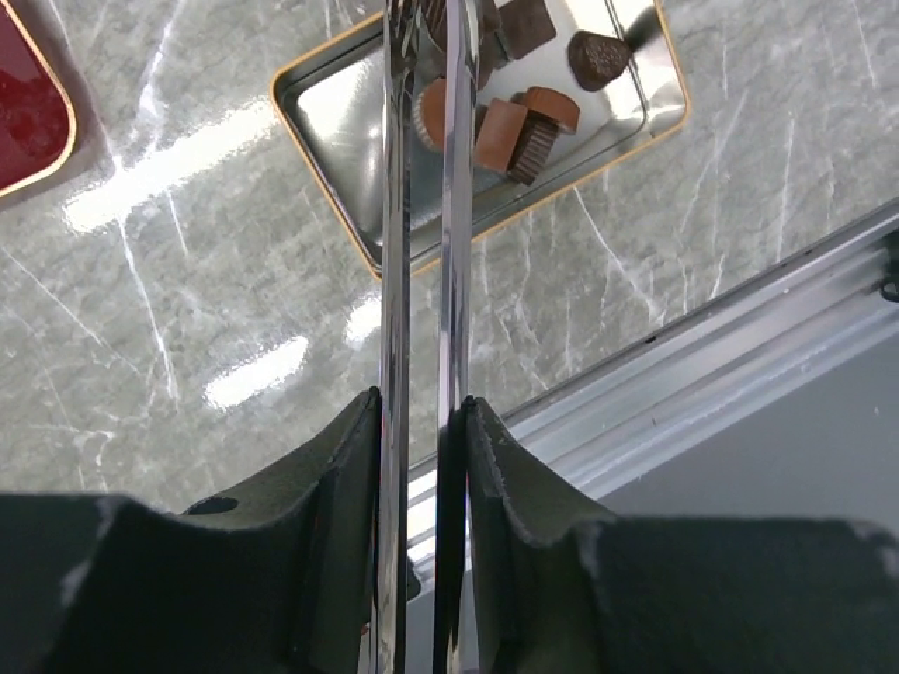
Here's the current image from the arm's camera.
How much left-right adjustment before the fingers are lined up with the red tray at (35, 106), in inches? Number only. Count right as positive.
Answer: -8
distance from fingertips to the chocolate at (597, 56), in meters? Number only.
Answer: 0.25
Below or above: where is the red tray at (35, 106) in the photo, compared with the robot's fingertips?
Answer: above
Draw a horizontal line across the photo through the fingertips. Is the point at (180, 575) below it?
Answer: yes
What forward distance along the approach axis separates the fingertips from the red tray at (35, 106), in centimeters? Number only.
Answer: 18
